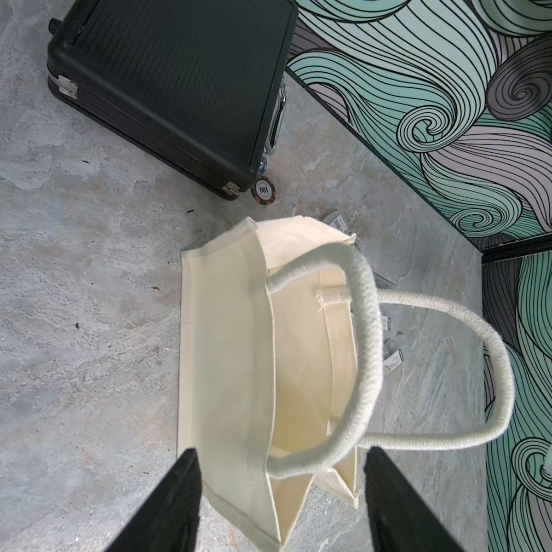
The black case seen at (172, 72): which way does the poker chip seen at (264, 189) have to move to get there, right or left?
left
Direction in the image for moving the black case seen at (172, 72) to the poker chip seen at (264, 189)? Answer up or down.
down
